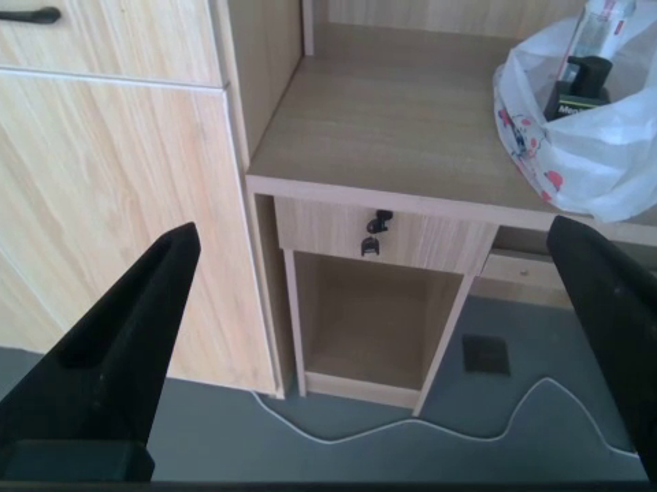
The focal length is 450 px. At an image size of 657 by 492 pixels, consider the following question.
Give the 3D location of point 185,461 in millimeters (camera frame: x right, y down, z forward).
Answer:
(-286, 432, 883)

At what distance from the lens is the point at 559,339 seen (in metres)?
1.074

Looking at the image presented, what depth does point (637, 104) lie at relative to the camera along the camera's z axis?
0.392 meters

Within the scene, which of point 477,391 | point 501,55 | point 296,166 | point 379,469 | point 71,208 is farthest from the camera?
point 477,391

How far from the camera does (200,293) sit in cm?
69.1

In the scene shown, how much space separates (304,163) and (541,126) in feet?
0.856

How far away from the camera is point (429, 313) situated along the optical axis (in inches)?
35.65

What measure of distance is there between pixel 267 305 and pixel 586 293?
630 mm

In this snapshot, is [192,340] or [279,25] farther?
[192,340]

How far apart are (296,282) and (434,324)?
293 millimetres

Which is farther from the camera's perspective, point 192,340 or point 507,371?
point 507,371

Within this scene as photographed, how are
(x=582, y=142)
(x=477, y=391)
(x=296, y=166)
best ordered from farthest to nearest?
(x=477, y=391) → (x=296, y=166) → (x=582, y=142)

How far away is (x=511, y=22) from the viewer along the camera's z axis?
28.63 inches

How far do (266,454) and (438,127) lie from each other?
711 millimetres

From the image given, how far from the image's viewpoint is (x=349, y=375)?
89.9 cm

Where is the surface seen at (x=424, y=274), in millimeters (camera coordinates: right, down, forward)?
(227, 69, 1056)

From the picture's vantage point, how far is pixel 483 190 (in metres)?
0.508

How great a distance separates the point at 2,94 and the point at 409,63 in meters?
0.528

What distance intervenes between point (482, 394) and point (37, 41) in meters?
0.985

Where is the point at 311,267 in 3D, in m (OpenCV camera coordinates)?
(-0.029, 0.038, 0.765)

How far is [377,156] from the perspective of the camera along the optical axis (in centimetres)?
54.4

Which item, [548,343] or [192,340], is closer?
[192,340]

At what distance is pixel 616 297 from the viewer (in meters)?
0.097
